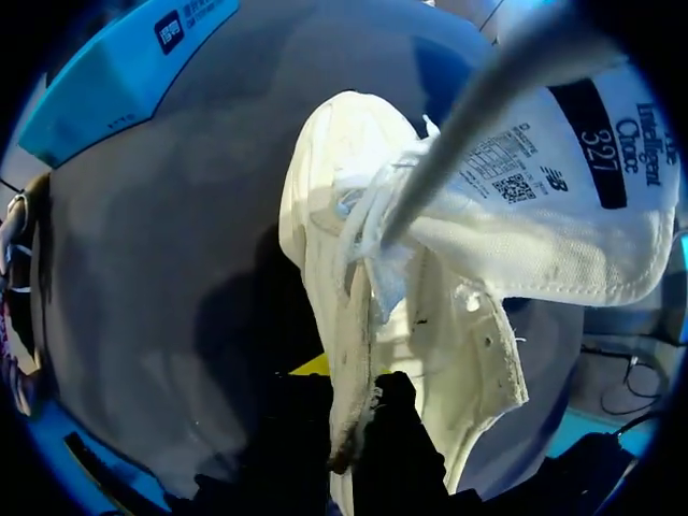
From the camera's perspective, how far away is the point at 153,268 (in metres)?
0.136

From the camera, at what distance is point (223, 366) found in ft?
0.450

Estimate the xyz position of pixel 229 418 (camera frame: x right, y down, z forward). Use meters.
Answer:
(-0.088, 0.122, 0.131)

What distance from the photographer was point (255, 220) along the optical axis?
0.504 feet

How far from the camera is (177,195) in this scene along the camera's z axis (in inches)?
5.73

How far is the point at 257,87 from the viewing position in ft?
0.550

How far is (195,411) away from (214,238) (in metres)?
0.143

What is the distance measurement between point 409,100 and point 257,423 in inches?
13.12

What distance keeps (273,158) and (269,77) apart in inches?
4.53

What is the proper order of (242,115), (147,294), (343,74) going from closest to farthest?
(147,294) → (242,115) → (343,74)

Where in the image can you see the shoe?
(324, 215)

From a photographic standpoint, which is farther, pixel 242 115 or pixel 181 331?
pixel 242 115

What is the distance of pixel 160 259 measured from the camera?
0.138 m

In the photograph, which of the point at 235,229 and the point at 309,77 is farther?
the point at 309,77

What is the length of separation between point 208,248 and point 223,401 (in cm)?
11.7

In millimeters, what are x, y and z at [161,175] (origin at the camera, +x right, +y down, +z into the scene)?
(-161, -78, 144)

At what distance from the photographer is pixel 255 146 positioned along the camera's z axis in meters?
0.160

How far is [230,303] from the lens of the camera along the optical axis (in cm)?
14.4
